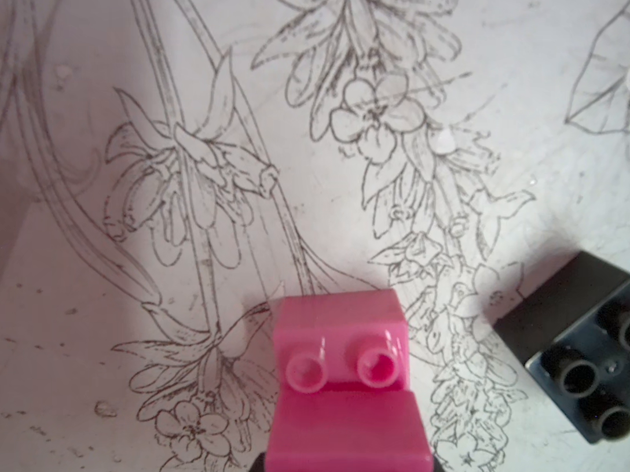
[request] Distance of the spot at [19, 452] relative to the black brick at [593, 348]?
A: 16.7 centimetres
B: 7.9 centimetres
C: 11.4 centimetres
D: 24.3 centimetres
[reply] A
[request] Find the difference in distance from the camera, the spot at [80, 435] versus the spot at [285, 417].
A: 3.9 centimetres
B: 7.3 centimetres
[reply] A
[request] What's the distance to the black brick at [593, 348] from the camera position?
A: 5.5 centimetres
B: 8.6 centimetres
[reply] B
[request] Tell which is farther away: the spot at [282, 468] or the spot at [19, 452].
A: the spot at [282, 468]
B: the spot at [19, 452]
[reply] B
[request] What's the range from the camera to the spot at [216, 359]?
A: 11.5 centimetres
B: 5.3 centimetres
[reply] A
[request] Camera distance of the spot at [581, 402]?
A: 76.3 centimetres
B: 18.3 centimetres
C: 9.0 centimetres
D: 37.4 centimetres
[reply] C
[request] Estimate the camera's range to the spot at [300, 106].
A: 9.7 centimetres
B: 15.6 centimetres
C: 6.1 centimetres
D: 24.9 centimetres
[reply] A
